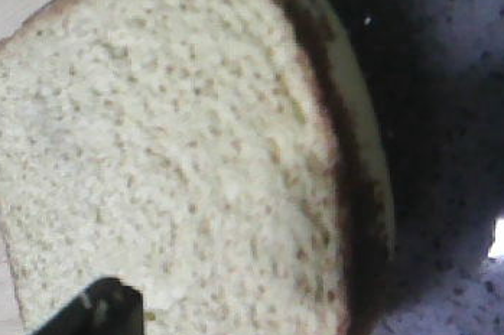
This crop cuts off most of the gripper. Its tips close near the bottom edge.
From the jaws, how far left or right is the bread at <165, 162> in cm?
That's 3.9 centimeters left.
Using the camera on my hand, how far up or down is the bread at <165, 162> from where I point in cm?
Estimate: 0.2 centimeters up.
